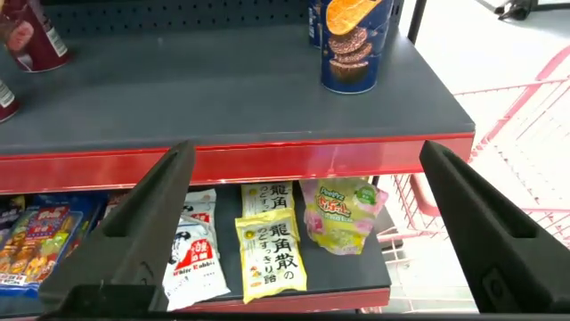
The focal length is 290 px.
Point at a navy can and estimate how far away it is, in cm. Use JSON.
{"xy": [354, 20], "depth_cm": 32.0}
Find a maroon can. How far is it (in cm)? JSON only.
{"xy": [36, 47], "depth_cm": 39.7}
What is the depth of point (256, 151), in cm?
33.0
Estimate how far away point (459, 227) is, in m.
0.095
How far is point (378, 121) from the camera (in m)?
0.350
